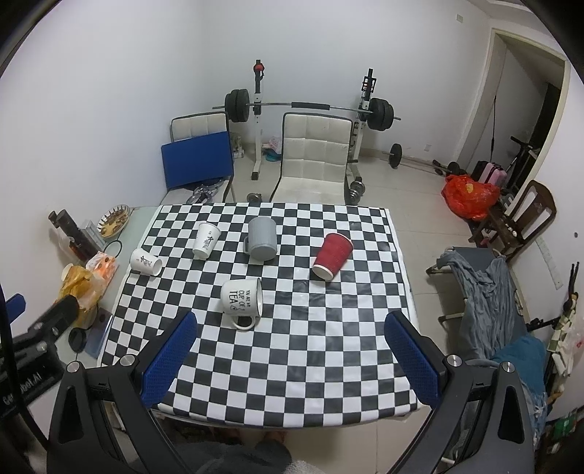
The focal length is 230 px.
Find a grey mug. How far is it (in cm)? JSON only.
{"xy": [260, 239], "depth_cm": 61.6}
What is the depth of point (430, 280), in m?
1.48
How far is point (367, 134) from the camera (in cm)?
226.8
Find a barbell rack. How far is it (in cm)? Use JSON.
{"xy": [306, 105], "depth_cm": 173.6}
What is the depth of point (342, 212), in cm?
80.1
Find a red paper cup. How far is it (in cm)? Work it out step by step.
Position in the image: (331, 256)
Endpoints: (321, 278), (343, 235)
Apparent size = sqrt((343 - 321)**2 + (278 - 235)**2) = 48 px
Actual size ~ 13.5 cm
Distance from the camera = focal length * actual size / apparent size = 230 * 13.5 / 48 = 64.7 cm
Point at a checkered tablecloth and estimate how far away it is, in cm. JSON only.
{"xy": [292, 357], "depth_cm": 50.2}
